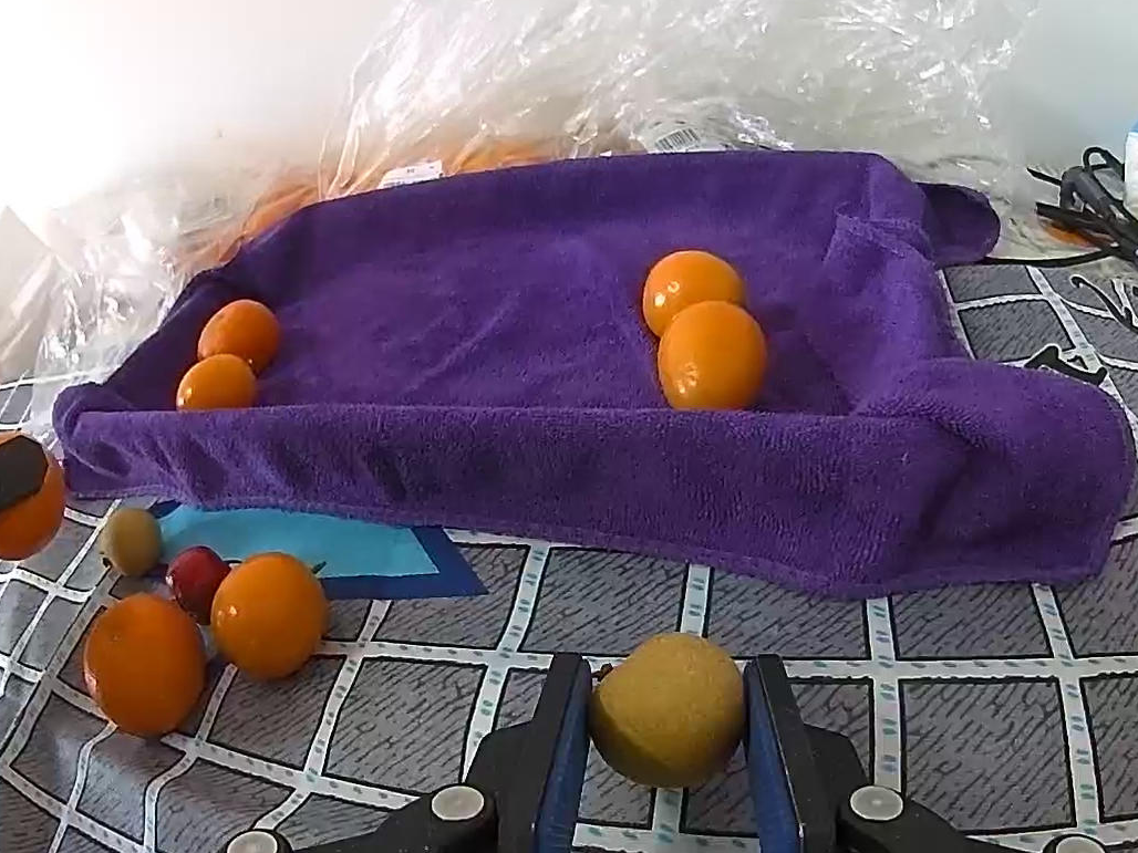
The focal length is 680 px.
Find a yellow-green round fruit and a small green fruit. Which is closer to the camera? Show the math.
Yellow-green round fruit: pixel (666, 709), depth ≈ 10.5 cm
Small green fruit: pixel (132, 537), depth ≈ 18.5 cm
Compare the depths: 10.5 < 18.5
Closer: yellow-green round fruit
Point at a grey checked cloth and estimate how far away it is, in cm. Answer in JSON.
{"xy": [985, 744], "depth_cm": 12.2}
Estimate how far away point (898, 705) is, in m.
0.132
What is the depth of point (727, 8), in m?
0.323
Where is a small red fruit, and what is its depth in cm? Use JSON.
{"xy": [194, 580], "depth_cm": 16.4}
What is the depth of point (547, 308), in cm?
26.2
